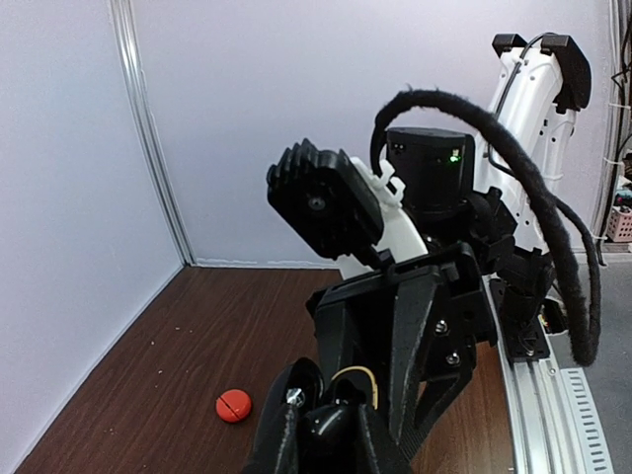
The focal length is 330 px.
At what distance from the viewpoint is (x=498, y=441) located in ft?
1.033

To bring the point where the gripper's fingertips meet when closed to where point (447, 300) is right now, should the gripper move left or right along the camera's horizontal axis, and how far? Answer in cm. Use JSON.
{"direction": "right", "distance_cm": 5.7}

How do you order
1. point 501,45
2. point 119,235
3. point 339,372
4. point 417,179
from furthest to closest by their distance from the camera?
point 119,235 > point 501,45 > point 417,179 > point 339,372

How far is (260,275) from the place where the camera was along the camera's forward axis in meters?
0.729

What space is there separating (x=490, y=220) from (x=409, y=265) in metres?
0.117

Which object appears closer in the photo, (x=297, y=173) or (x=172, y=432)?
(x=297, y=173)

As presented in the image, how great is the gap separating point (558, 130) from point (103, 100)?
32.60 inches

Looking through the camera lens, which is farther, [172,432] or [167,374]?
[167,374]

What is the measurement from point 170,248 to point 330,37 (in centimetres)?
63.3

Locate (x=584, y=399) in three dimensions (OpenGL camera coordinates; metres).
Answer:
(0.349, -0.205, -0.321)

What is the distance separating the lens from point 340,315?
0.161 m

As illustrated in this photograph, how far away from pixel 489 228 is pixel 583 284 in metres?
0.460

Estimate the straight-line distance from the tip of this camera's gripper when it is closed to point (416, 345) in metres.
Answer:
0.049

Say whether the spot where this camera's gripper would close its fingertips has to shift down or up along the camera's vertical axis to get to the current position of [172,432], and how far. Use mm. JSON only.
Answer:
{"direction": "down", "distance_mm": 210}

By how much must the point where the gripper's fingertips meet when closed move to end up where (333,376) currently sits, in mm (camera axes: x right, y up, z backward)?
(3, -1, -39)

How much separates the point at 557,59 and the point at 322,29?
42.6cm

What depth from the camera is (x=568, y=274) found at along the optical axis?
0.074 metres

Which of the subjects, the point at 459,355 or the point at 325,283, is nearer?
the point at 459,355

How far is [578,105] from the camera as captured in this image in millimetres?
288

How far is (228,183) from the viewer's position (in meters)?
0.733

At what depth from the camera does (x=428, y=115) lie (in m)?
0.566

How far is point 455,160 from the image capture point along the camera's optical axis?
20.2 centimetres

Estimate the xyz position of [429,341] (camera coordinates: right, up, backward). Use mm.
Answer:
(44, -39, -131)

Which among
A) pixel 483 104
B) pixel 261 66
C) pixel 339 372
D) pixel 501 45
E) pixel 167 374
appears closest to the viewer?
pixel 339 372

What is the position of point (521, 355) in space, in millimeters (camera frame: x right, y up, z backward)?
(286, -158, -408)

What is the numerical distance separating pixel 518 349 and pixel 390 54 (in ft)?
1.759

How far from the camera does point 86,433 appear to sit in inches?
14.98
